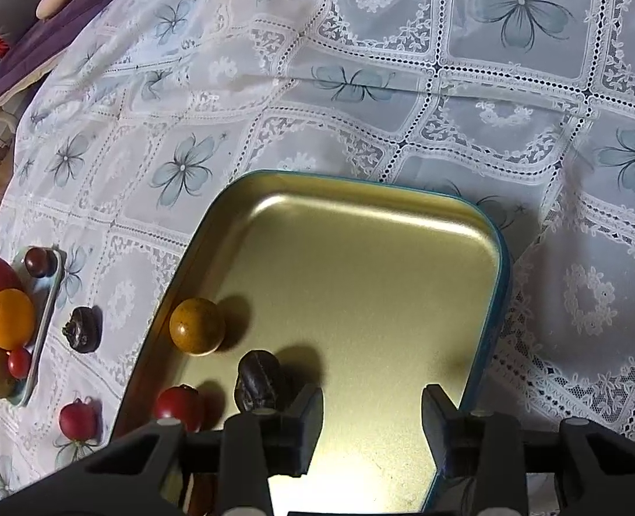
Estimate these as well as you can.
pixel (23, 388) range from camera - 0.399 m.
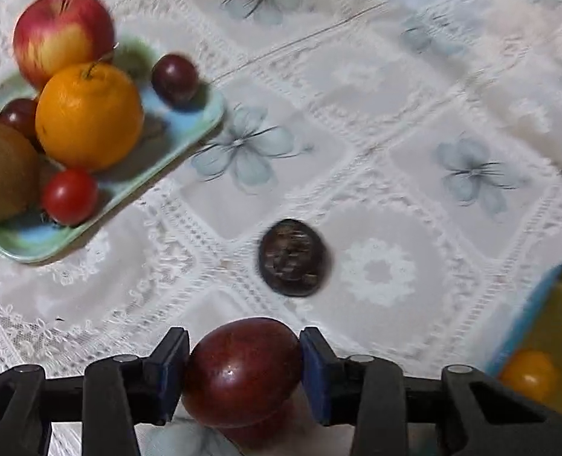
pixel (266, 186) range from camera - 0.285 m.
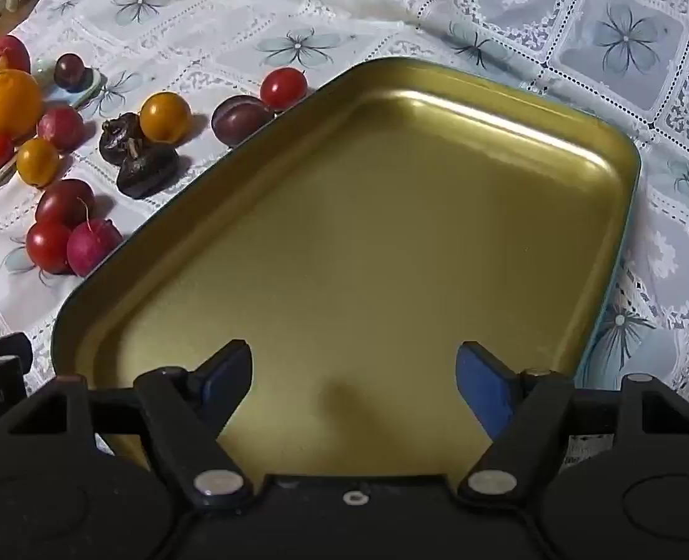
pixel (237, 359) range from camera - 0.121 m.
